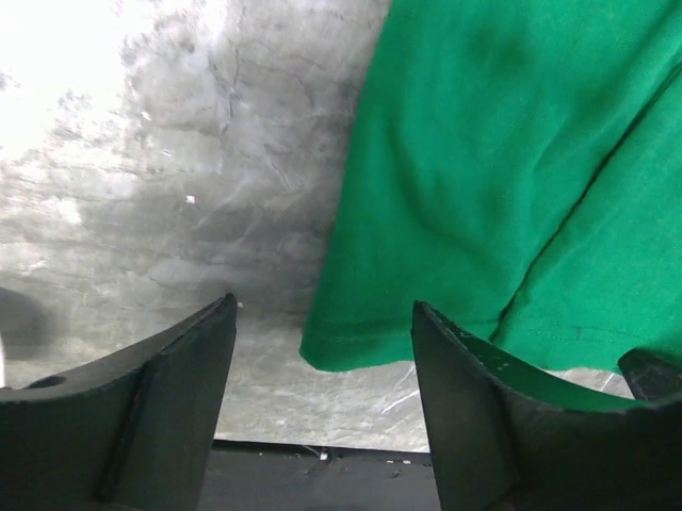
tcp to the green cloth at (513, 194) along the approach axis, how far
[m]
Answer: 0.027
gripper has to go left to reach the green cloth? (yes/no)
Answer: No.
